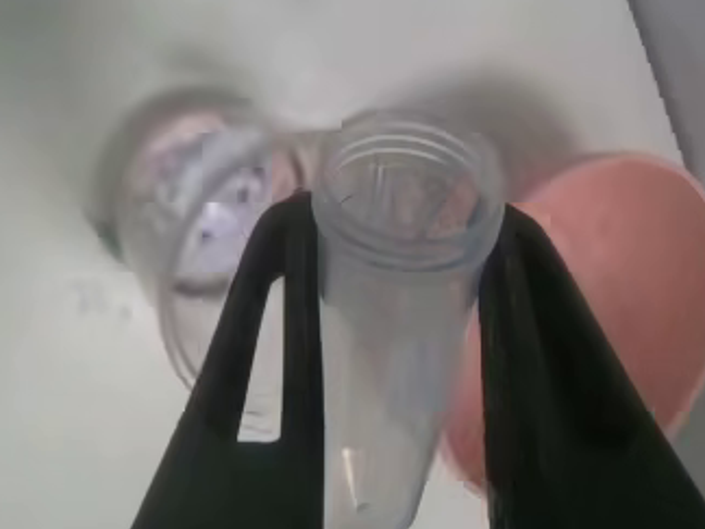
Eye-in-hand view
From the lens, point (18, 501) is about 26.7 centimetres away.
From the look of it, point (699, 146) is 36.3 centimetres from the camera.
The estimated distance from point (18, 501) to the pink bowl seen at (625, 290) is 27.3 centimetres.
The actual distance between point (397, 22) and point (688, 122) is close to 17.2 centimetres.
From where the picture was taken, the pink bowl seen at (625, 290) is about 32.9 centimetres away.
